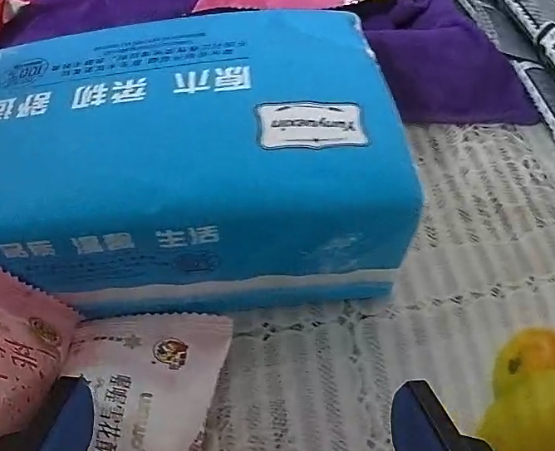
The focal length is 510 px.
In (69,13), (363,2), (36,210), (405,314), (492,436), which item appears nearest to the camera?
(36,210)

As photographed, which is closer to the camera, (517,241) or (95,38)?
(95,38)

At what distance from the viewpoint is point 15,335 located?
0.374 feet

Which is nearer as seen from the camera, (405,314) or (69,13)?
(405,314)

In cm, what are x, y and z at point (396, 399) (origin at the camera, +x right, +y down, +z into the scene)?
(2.7, 3.9, 10.8)

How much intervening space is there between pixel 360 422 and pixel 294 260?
0.051m

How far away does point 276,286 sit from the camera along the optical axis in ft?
0.469

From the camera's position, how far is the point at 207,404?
133mm

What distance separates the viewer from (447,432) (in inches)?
3.44

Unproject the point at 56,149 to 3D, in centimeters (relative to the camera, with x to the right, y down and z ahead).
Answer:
(-5.6, -2.0, 12.1)

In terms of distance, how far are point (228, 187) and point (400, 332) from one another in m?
0.076

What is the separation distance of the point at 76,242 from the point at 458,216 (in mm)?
133

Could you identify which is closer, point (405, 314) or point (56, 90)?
point (56, 90)

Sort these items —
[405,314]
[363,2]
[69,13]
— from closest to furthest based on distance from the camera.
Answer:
[405,314] < [363,2] < [69,13]

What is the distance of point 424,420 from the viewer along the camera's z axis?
0.304 feet

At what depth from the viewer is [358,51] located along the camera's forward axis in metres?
0.144

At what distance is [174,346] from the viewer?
140 mm

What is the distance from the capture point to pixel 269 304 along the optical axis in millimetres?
154

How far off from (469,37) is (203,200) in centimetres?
14.4

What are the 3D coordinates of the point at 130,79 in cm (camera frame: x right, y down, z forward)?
(-4.0, -4.1, 13.4)

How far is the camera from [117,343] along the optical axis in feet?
0.454

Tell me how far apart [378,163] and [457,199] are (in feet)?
0.266

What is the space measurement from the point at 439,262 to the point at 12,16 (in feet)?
0.863
